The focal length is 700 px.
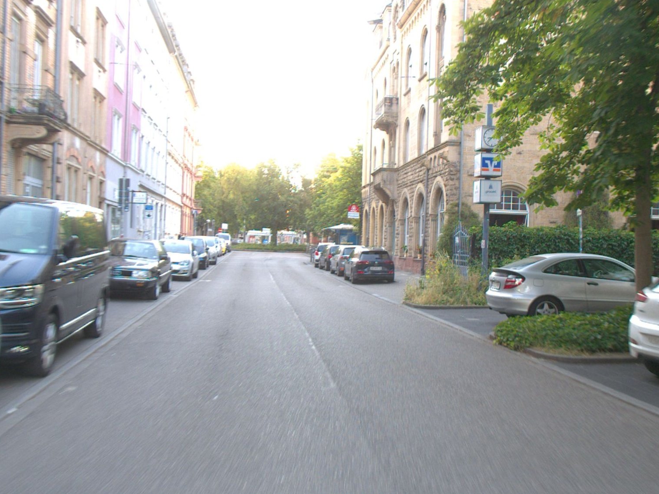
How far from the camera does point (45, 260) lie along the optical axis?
7658 millimetres

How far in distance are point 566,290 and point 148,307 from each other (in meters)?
8.68

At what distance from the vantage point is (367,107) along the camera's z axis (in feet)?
166

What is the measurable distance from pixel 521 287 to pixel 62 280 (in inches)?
347

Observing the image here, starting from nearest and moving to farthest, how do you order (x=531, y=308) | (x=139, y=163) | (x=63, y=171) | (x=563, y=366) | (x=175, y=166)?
1. (x=563, y=366)
2. (x=531, y=308)
3. (x=63, y=171)
4. (x=139, y=163)
5. (x=175, y=166)

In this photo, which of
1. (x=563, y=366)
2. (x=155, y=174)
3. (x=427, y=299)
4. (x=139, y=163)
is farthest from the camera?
(x=155, y=174)

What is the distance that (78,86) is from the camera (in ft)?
90.6

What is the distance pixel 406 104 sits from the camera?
37.1 m

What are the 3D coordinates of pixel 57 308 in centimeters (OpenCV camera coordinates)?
(-312, 68, 803)

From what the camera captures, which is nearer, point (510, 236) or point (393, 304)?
point (393, 304)

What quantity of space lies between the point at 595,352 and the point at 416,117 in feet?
84.7

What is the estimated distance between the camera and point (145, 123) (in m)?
44.4

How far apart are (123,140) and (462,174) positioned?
1862 cm

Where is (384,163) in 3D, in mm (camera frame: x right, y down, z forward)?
(3430, -5002, 44340)

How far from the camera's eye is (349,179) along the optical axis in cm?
6912

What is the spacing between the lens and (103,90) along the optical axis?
32.0 meters

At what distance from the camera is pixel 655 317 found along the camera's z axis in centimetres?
839

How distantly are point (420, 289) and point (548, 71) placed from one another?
894 cm

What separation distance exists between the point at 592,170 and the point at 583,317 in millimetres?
2219

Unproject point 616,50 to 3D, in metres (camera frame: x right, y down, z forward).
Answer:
(3.43, -2.24, 8.46)

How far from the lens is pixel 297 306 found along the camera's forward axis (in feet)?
54.4

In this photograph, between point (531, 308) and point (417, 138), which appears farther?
point (417, 138)

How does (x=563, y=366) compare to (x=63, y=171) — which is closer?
(x=563, y=366)
